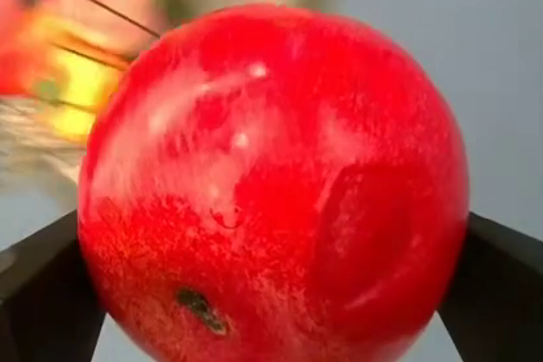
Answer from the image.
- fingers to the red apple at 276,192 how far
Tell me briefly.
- Something like 4.8 centimetres.
